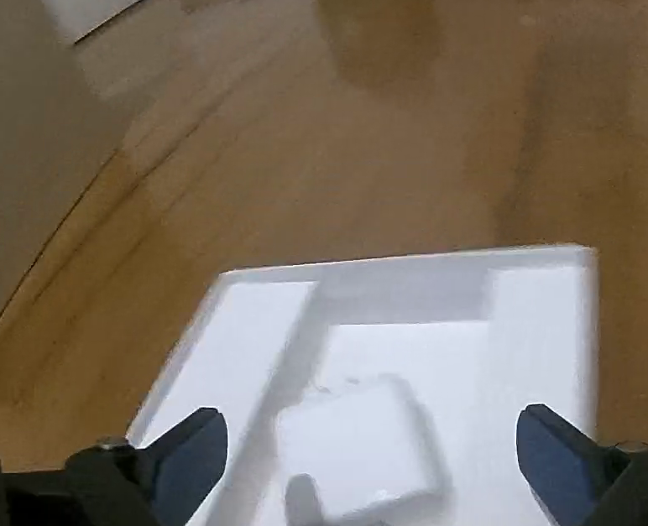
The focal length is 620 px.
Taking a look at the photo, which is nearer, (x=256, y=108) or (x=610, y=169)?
(x=610, y=169)

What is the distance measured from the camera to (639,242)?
0.273 meters

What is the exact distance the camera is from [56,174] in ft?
1.739

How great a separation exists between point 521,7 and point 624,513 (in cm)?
61.8

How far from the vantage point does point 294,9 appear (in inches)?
34.42

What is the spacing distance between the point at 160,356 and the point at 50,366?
0.290 ft

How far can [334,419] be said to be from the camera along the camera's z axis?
0.707 feet

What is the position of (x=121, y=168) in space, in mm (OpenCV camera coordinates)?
(-198, -92, 584)

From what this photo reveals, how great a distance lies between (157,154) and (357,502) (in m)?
0.461

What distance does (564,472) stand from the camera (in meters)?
0.102

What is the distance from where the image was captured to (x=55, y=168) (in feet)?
1.745

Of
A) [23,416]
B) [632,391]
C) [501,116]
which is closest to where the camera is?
[632,391]

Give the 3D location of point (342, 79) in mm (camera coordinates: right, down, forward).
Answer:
(15, -171, 567)

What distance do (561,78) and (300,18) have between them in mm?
484

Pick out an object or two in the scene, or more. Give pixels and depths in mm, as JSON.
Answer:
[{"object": "open white box tray", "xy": [548, 333], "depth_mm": 208}, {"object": "white charger block", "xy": [364, 453], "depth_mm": 201}]

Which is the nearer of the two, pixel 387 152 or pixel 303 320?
pixel 303 320

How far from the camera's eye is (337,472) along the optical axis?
198 mm

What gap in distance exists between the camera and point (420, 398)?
0.244 meters
